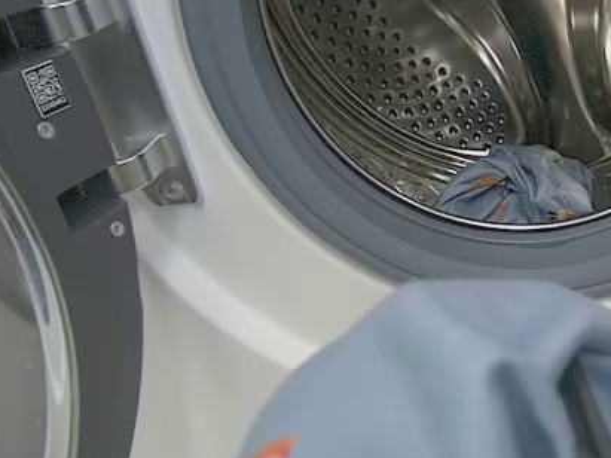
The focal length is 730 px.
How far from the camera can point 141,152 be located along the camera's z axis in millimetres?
371

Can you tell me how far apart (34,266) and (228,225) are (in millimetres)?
169

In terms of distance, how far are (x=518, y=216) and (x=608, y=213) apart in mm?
98

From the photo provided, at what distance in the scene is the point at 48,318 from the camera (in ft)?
0.81

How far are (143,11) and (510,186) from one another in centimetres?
27.1

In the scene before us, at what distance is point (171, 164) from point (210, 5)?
0.270 feet

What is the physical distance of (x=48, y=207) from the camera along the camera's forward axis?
32.6cm

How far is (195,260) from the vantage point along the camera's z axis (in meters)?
0.42

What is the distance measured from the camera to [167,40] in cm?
36.3

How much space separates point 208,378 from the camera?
1.441ft

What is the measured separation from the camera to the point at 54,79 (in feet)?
1.06

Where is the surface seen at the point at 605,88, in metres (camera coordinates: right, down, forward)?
(0.273, -0.133, 0.639)

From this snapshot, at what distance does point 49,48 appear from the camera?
1.103 ft

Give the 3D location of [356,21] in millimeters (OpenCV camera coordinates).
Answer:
(44, -186, 670)

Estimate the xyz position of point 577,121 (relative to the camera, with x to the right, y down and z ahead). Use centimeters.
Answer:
(25.1, -10.3, 65.8)

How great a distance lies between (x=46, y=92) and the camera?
32.3 cm
